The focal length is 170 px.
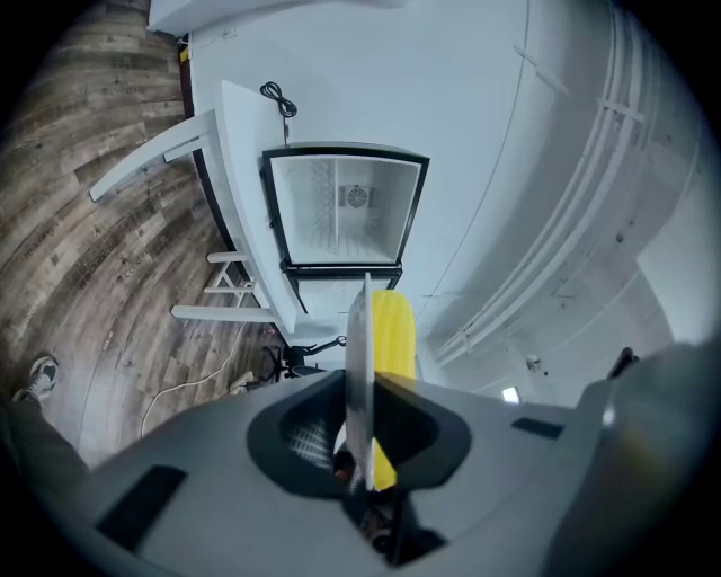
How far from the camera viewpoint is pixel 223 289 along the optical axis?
1.000 metres

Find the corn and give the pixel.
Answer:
(394,333)

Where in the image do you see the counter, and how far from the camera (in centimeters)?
(243, 157), 29.8 centimeters

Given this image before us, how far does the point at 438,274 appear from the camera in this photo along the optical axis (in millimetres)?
1749

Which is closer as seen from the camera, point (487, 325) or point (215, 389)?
point (215, 389)

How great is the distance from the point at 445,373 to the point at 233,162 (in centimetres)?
336.6

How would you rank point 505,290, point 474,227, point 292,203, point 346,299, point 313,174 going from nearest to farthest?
point 313,174, point 292,203, point 346,299, point 474,227, point 505,290

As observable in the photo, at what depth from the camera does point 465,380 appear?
7.957 ft

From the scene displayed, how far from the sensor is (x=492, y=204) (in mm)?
1163

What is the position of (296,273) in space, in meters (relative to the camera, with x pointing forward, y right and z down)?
(0.630, -0.243, -0.063)

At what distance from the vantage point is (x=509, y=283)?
1449 mm

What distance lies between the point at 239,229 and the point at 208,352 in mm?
1137

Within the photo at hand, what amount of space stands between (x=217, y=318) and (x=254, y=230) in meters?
0.608

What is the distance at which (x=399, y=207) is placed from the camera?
572mm

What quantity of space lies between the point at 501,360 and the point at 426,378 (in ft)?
4.138

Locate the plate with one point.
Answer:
[358,337]

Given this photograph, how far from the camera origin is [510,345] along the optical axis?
77.85 inches

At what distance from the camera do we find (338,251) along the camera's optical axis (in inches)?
27.23

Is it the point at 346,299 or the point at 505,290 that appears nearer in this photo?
the point at 346,299

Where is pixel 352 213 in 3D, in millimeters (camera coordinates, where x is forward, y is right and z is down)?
(723, -36, -341)

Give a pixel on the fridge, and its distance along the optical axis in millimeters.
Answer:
(345, 214), 723 millimeters
